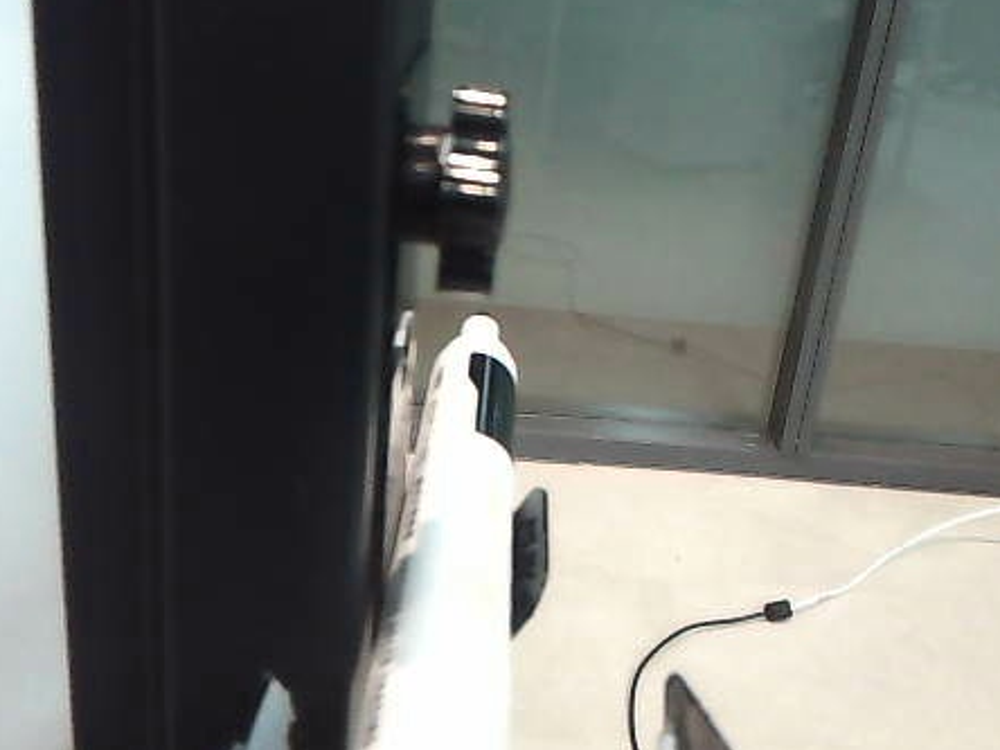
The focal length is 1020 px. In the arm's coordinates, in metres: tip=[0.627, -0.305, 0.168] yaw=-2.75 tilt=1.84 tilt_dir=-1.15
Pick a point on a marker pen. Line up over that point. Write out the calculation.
Marker pen: pixel (451, 591)
Spot straight below the gripper: (473, 729)
Offset right in the picture ≈ -0.005 m
Offset up in the picture ≈ 0.019 m
Picture right, in the arm's axes = (cos(yaw), sin(yaw)) = (cos(-2.75), sin(-2.75)) = (-0.924, -0.382)
Picture up, in the arm's axes = (-sin(yaw), cos(yaw)) = (0.382, -0.924)
Move = offset right × picture right + offset up × picture up = -0.005 × (-0.924, -0.382) + 0.019 × (0.382, -0.924) = (0.012, -0.016) m
Target = tip + move = (0.627, -0.305) + (0.012, -0.016) = (0.639, -0.321) m
Distance to move = √(0.012² + (-0.016)²) = 0.02000 m
Lined up already (within 0.02 m)? 0.02000 ≥ 0.02, so no
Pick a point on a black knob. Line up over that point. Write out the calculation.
Black knob: pixel (453, 181)
Spot straight below the gripper: (473, 729)
Offset right in the picture ≈ -0.008 m
Offset up in the picture ≈ 0.020 m
Picture right, in the arm's axes = (cos(yaw), sin(yaw)) = (cos(-2.75), sin(-2.75)) = (-0.924, -0.382)
Picture up, in the arm's axes = (-sin(yaw), cos(yaw)) = (0.382, -0.924)
Move = offset right × picture right + offset up × picture up = -0.008 × (-0.924, -0.382) + 0.020 × (0.382, -0.924) = (0.015, -0.015) m
Target = tip + move = (0.627, -0.305) + (0.015, -0.015) = (0.642, -0.320) m
Distance to move = √(0.015² + (-0.015)²) = 0.021 m
Lined up already (within 0.02 m)? 0.021 ≥ 0.02, so no
